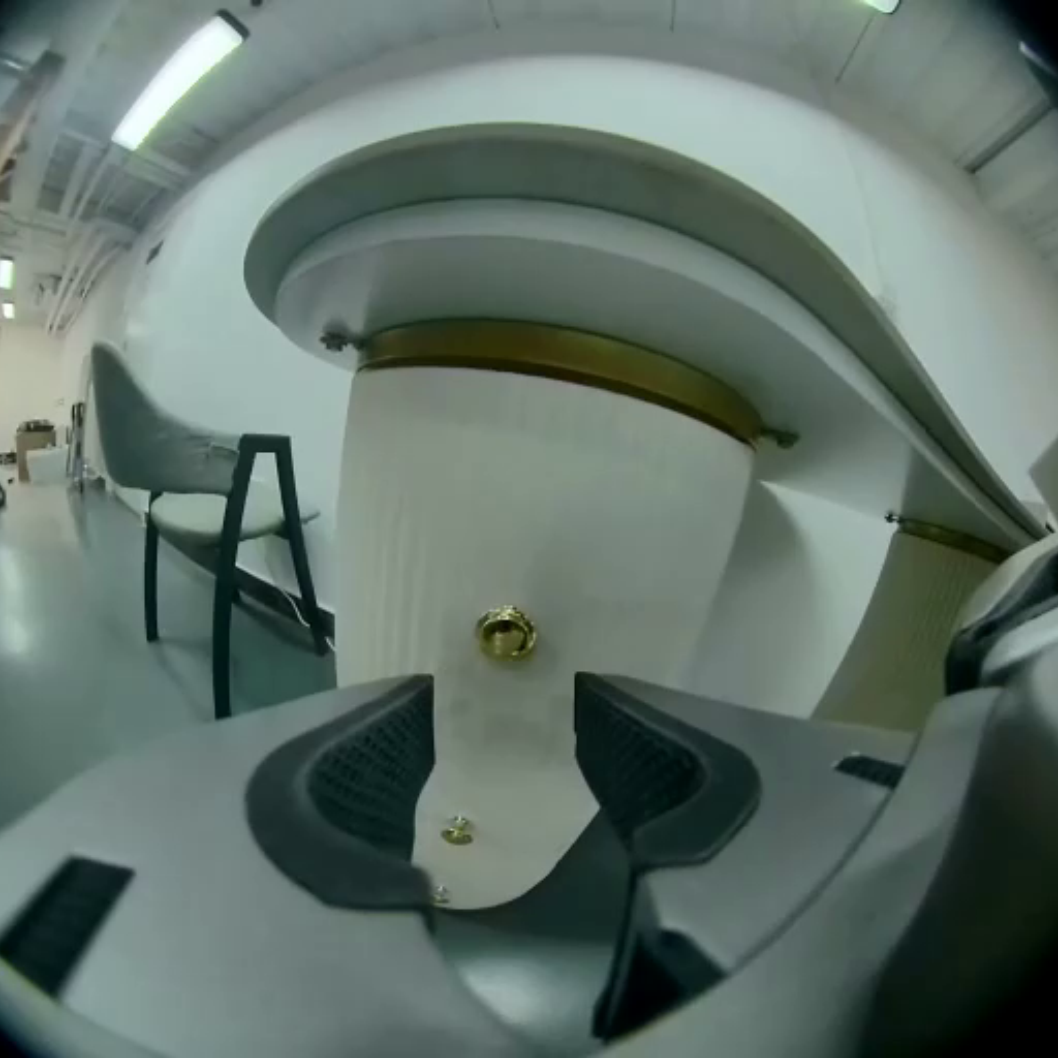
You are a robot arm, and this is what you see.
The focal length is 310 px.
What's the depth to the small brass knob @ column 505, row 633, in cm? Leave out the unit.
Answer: 14.7
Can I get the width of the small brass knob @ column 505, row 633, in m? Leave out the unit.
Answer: 0.028
